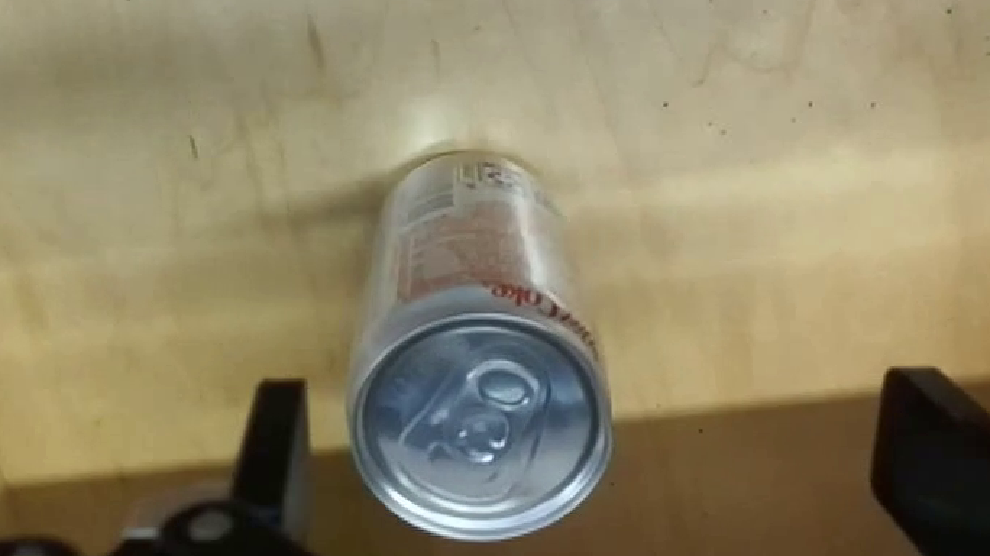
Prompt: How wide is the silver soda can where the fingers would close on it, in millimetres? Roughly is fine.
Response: approximately 48 millimeters

